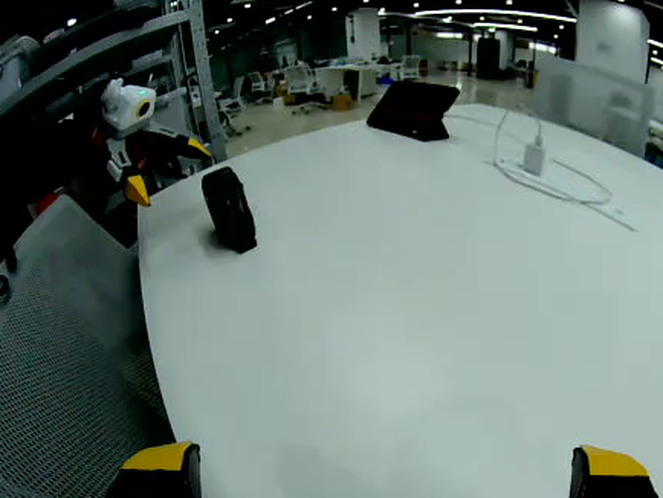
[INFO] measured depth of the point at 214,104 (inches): 42
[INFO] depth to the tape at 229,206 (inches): 14
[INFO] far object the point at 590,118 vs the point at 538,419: point at 590,118
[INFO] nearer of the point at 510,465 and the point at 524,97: point at 510,465
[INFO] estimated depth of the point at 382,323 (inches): 10
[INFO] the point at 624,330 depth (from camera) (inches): 8
